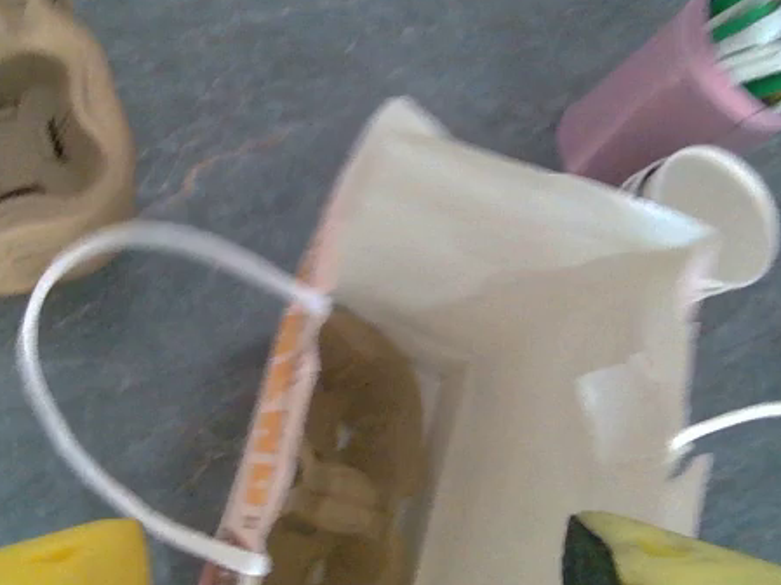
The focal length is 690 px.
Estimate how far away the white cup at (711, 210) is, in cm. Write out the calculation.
Real size ≈ 8.7 cm
Edge pixels: (672, 156), (760, 277)
Size in the image = √((760 - 672)² + (277 - 156)²) = 150 px
Depth = focal length × real size / size in the image = 690 × 8.7 / 150 = 40.0 cm
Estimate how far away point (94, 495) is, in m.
0.394
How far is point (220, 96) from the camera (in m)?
0.483
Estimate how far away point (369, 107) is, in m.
0.517
